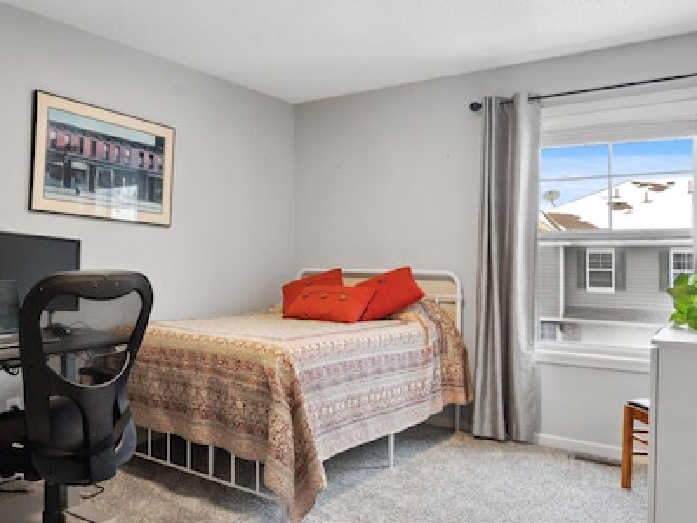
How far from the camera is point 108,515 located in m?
2.53

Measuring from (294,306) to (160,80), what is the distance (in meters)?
1.67

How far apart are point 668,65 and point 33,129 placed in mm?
3484

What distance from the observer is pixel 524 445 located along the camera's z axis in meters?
3.89

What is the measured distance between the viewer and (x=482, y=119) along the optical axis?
4183 millimetres

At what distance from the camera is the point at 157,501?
273 cm

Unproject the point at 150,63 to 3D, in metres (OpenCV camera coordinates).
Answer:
(-1.23, -1.23, 3.69)

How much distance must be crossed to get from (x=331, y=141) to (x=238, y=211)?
95 centimetres

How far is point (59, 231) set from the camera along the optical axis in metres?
3.16

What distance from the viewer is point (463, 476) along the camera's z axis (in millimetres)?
3279

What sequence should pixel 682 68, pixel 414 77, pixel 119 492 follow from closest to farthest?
pixel 119 492 < pixel 682 68 < pixel 414 77

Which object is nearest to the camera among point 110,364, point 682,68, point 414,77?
point 110,364

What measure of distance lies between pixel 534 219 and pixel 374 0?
1.69 m

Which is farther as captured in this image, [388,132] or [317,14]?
[388,132]

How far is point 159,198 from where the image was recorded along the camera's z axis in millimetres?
3728

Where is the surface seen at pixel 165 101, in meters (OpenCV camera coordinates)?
(-1.16, -1.02, 3.79)

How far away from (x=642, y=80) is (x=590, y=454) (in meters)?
2.18

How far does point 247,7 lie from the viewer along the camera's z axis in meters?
3.08

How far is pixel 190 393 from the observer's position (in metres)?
2.77

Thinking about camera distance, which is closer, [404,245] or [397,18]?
[397,18]

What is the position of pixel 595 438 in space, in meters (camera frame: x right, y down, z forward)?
(1.45, 1.05, 3.81)

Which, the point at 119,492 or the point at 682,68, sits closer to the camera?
the point at 119,492

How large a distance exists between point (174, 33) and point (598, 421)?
3.34 m
